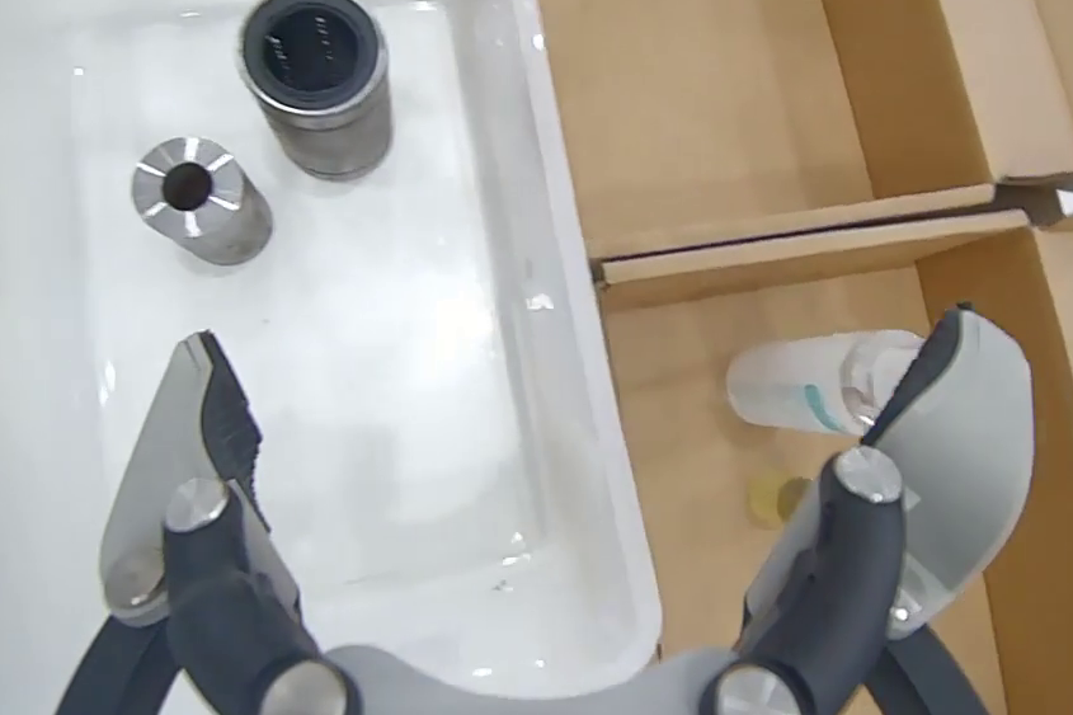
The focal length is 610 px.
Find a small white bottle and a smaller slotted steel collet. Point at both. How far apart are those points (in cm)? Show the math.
Small white bottle: pixel (800, 393), depth ≈ 23.3 cm
Smaller slotted steel collet: pixel (194, 198), depth ≈ 22.3 cm
Difference in the image plane ≈ 24.0 cm
Depth difference = 23.3 - 22.3 = 1.0 cm
Total distance = sqrt(difference in the image plane^2 + depth difference^2) = sqrt(24.0^2 + 1.0^2) = 24.0 cm
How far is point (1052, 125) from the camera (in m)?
0.35
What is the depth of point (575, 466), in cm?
21.9
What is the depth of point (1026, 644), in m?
0.29
